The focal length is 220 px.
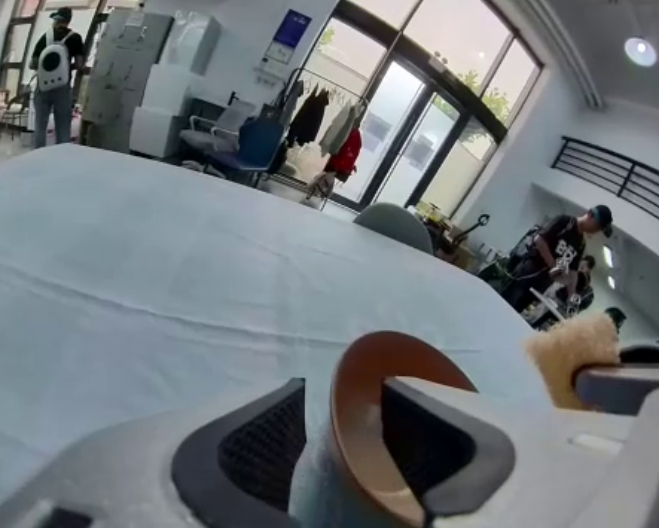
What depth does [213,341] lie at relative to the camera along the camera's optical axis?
0.458 ft

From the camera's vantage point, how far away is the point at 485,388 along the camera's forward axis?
20.9 cm

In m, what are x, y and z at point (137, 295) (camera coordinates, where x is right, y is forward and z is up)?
(-0.139, 0.136, -0.022)

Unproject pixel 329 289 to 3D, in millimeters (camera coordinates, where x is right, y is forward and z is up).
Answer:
(0, 246, -28)

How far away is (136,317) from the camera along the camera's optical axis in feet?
0.403

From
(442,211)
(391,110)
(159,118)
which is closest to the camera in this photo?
(159,118)

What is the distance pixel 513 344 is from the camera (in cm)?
34.9

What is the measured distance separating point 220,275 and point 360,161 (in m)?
3.588

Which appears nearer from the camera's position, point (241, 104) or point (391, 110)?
point (241, 104)

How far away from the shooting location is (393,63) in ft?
8.433

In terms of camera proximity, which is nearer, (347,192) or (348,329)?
(348,329)

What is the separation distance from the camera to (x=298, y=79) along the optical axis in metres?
2.338

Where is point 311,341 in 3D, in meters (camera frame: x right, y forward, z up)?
(-0.015, 0.177, -0.063)

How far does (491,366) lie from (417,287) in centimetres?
16.7

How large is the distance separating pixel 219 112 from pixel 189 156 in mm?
617

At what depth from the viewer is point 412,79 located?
107.34 inches

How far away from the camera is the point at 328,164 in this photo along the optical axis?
2.901m

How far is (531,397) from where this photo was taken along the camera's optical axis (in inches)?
8.86

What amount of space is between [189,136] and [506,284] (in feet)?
9.974

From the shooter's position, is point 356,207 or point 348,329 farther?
point 356,207

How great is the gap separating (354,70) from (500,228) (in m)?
3.934

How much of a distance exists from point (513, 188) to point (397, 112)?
2713mm

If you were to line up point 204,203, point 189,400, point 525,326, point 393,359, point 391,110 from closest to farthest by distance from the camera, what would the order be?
point 189,400 → point 393,359 → point 204,203 → point 525,326 → point 391,110
